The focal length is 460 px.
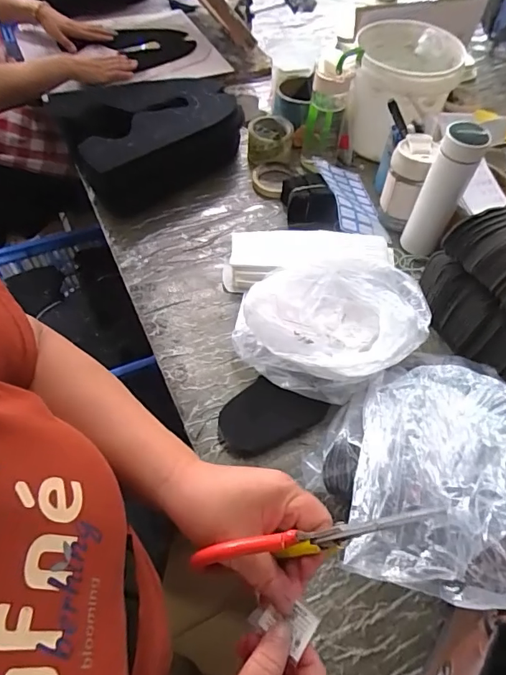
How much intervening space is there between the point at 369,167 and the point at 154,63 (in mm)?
568

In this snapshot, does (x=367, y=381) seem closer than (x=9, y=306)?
No

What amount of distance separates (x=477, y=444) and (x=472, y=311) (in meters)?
0.32

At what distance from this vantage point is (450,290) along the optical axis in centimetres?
68.9

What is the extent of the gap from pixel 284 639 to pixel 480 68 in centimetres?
134.5

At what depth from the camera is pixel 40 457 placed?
0.888ft

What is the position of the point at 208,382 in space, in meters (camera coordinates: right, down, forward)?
(-0.064, 0.064, 0.667)

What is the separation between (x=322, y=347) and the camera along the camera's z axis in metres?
0.63

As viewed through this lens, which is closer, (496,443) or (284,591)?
(284,591)

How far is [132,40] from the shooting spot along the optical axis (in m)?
1.12

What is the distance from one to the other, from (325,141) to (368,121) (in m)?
0.09

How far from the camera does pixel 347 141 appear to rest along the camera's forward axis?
0.93 m

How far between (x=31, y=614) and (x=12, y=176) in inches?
47.28

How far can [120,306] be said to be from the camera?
3.141ft

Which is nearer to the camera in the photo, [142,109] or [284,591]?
[284,591]

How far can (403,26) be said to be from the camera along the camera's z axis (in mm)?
902

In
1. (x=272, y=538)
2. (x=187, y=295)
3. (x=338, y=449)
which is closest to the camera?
(x=272, y=538)

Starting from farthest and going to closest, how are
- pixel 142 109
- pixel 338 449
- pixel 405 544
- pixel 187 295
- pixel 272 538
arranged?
pixel 142 109
pixel 187 295
pixel 338 449
pixel 405 544
pixel 272 538

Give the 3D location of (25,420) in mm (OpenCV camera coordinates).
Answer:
(-134, 49, 278)

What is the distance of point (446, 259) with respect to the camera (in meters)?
0.69

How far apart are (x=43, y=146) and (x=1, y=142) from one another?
0.08 meters

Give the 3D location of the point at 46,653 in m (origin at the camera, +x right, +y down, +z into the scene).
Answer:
(-0.101, 0.155, 0.233)

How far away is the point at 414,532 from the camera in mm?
443
